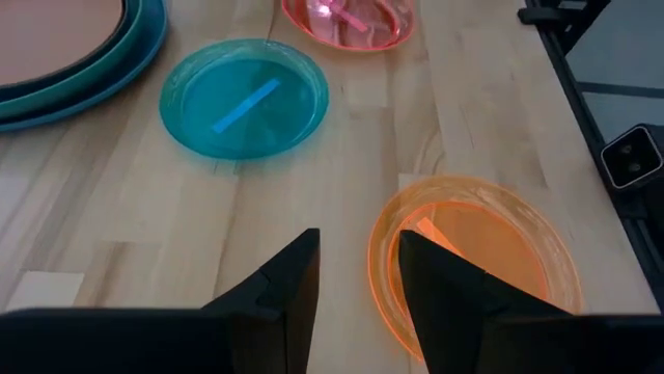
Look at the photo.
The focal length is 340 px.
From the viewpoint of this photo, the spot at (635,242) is 278 millimeters away.
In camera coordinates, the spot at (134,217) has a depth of 259 millimeters.
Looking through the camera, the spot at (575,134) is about 338 millimeters away.
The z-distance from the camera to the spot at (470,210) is 281 millimeters.
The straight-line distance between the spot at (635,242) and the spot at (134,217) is 409 millimeters.
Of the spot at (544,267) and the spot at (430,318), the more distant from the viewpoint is the spot at (544,267).
